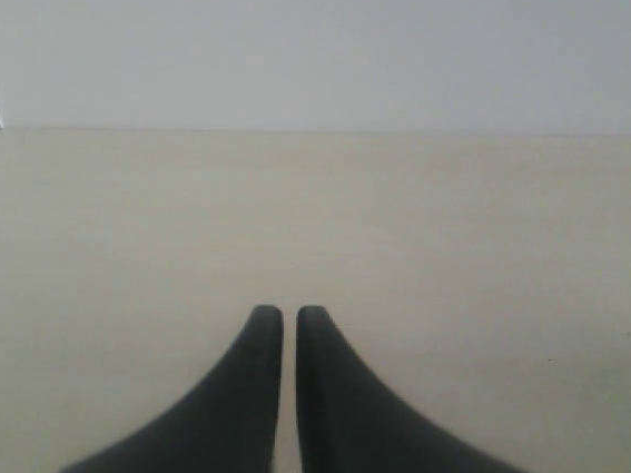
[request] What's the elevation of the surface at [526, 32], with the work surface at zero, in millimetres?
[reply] Its height is 121 mm.
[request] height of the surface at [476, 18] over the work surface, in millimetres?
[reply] It's 137 mm up.
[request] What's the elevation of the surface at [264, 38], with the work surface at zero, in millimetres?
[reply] It's 120 mm up.
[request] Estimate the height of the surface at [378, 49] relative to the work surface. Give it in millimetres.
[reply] Its height is 106 mm.
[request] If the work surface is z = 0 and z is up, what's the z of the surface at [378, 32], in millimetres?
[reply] Its height is 124 mm.
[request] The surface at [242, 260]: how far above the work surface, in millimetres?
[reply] It's 0 mm up.
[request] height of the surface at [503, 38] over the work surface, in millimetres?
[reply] Its height is 116 mm.
